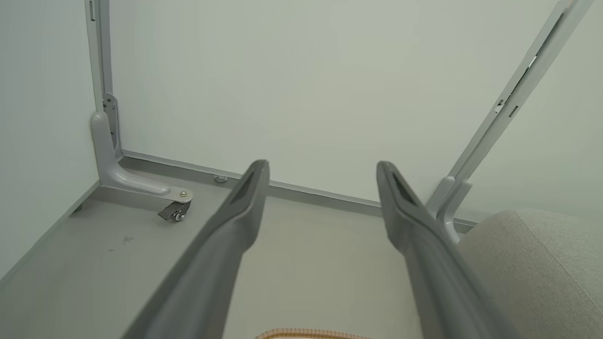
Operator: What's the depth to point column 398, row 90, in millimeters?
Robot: 634 mm
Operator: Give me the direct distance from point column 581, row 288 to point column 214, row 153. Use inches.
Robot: 31.0 in
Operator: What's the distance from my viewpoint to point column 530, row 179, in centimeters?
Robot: 79.7 cm
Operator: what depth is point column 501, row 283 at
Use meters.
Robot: 0.493 m
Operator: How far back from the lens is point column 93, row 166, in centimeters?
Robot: 57.8 cm
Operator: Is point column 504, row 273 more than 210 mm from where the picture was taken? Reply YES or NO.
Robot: YES
